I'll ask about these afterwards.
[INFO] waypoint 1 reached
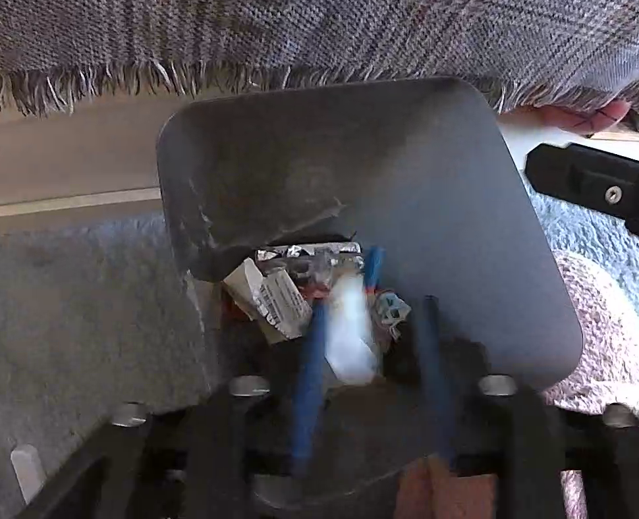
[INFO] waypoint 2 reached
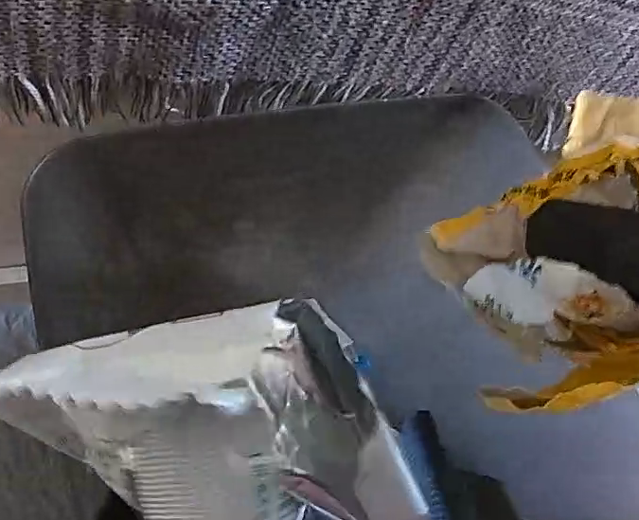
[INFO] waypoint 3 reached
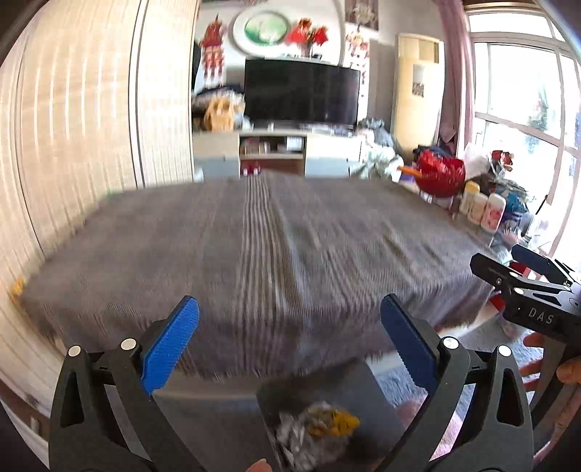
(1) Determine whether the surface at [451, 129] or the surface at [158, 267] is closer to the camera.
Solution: The surface at [158, 267].
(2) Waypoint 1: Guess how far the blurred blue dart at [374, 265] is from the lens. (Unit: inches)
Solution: 15.4 inches.
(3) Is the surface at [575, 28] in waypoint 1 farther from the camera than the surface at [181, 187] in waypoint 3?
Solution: No.
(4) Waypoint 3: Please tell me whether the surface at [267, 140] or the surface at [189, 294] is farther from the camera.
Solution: The surface at [267, 140].
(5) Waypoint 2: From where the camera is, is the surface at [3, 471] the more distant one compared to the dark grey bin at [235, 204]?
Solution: Yes.
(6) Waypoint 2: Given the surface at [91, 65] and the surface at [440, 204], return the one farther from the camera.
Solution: The surface at [440, 204].
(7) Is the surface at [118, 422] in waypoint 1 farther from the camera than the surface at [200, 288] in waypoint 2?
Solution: No.
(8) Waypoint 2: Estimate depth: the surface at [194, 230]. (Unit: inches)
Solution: 6.8 inches.
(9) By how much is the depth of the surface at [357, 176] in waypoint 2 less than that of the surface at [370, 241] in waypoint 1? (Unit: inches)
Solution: 7.6 inches.
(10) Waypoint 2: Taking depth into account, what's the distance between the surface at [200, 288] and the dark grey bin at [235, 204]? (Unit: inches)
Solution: 1.2 inches.
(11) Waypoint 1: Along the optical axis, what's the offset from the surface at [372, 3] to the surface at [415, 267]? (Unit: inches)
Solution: 7.2 inches.
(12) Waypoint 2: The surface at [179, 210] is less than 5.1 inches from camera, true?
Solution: No.
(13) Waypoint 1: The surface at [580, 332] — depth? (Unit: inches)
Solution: 7.8 inches.
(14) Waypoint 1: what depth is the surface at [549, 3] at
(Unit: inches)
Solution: 6.1 inches.
